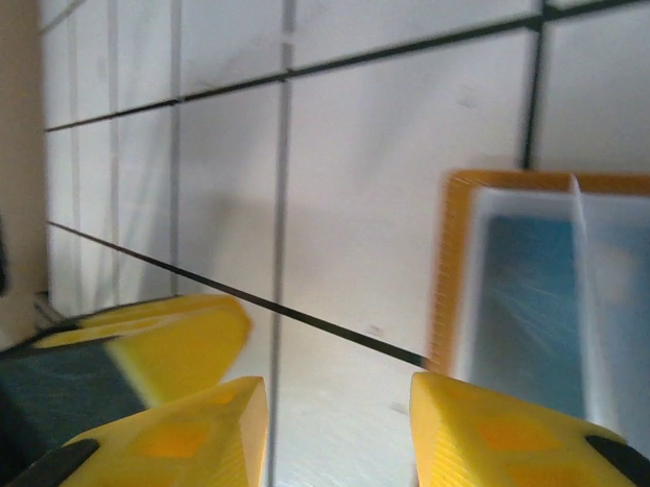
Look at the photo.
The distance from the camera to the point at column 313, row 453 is 17 centimetres.
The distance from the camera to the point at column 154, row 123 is 26 centimetres.
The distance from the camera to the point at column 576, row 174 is 10 centimetres.
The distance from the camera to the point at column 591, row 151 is 10 centimetres.
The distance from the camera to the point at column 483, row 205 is 11 centimetres.
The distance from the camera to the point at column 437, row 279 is 13 centimetres.
